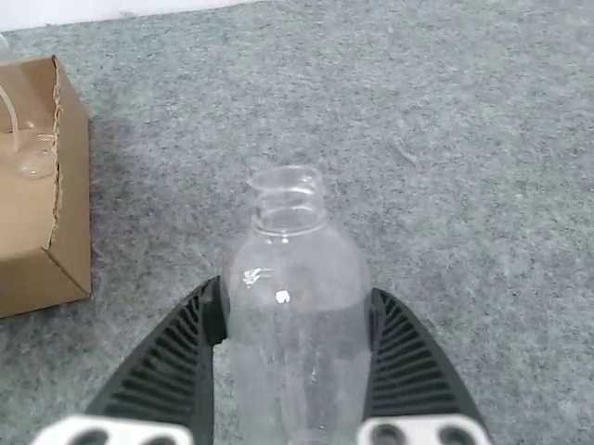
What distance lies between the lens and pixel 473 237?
25.3 centimetres

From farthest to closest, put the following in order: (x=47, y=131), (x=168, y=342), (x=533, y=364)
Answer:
1. (x=47, y=131)
2. (x=533, y=364)
3. (x=168, y=342)

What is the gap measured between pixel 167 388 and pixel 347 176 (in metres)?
0.209

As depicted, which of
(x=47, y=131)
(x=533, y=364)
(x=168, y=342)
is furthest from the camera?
(x=47, y=131)

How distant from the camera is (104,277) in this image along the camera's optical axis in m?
0.243

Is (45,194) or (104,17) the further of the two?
(104,17)

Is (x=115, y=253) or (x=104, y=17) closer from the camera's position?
(x=115, y=253)

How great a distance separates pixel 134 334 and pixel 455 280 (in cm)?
17.9

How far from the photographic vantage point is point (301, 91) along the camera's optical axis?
1.061 ft

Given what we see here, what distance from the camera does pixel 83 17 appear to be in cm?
38.8

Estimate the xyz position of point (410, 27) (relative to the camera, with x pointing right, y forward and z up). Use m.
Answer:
(0.091, 0.365, 0.171)

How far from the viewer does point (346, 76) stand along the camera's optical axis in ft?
1.089

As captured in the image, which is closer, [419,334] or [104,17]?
[419,334]

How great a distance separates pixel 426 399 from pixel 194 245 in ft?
0.632

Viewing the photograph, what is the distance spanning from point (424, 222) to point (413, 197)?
2.0 cm

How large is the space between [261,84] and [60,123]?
14.6 cm

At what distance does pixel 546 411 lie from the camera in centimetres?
20.2

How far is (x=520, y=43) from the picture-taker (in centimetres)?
35.2

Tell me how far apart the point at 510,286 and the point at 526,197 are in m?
0.066

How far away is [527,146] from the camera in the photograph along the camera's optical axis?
29.1 cm

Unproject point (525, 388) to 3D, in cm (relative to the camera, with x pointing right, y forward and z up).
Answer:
(10.9, 20.7, -8.2)

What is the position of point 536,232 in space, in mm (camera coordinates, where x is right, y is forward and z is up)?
(140, 254, -5)

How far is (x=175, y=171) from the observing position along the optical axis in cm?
28.4
